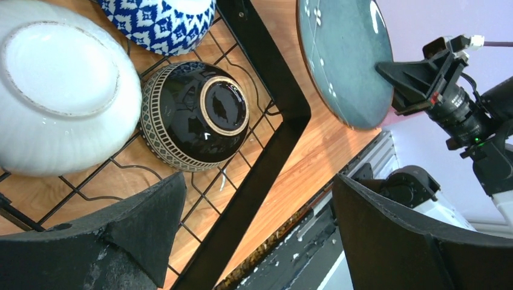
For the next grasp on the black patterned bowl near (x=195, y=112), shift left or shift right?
left

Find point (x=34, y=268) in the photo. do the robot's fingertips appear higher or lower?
higher

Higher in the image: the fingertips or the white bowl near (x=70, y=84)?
the white bowl near (x=70, y=84)

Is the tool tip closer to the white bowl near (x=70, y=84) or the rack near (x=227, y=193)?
the white bowl

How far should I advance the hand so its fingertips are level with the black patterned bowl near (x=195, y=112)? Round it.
approx. 8 centimeters

